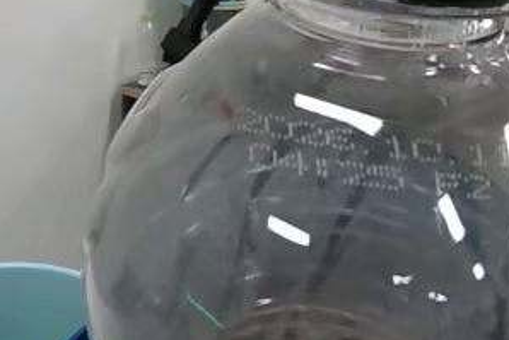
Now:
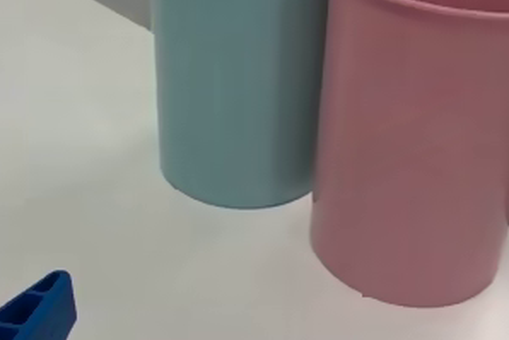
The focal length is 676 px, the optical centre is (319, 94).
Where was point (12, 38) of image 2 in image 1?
out of view
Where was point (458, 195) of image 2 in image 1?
out of view
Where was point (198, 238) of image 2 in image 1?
out of view
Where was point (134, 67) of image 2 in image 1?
out of view
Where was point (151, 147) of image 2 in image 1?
out of view
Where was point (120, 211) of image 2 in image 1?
out of view
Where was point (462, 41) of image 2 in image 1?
out of view
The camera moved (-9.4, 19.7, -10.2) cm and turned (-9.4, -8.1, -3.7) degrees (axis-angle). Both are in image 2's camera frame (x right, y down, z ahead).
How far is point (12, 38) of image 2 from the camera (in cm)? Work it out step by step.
In image 1: out of view, so can't triangulate
Depth by eye ≈ 79.0 cm
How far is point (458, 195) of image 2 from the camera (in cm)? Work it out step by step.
In image 1: out of view, so can't triangulate
Depth by eye ≈ 42.0 cm
